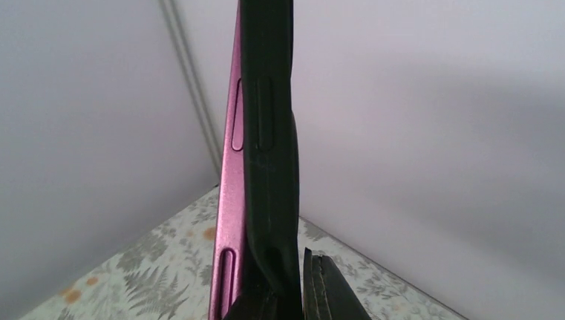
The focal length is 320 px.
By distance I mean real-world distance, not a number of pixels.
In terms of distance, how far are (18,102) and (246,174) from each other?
0.64 metres

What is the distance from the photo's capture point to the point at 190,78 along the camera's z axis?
0.73 meters

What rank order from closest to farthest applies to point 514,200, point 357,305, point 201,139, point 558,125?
1. point 357,305
2. point 558,125
3. point 514,200
4. point 201,139

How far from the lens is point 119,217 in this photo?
0.73 metres

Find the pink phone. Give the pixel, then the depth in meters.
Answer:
(226, 204), 0.078 meters

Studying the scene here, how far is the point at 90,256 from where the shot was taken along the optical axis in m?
0.72

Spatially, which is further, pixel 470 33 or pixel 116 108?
pixel 116 108

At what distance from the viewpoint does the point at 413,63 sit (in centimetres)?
35.6

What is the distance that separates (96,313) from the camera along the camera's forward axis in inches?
23.04

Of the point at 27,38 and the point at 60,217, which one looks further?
the point at 60,217

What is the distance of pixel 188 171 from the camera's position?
0.83 metres

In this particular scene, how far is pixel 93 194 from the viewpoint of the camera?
675mm

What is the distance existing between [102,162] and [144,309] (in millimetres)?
305

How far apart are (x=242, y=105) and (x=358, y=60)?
0.37 m

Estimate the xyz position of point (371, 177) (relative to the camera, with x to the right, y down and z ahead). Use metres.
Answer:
(0.139, 0.028, 0.493)

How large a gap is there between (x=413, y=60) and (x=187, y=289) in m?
0.54

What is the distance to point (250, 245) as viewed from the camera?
0.07m

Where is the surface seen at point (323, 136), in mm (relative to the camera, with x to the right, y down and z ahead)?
(68, -38, 528)
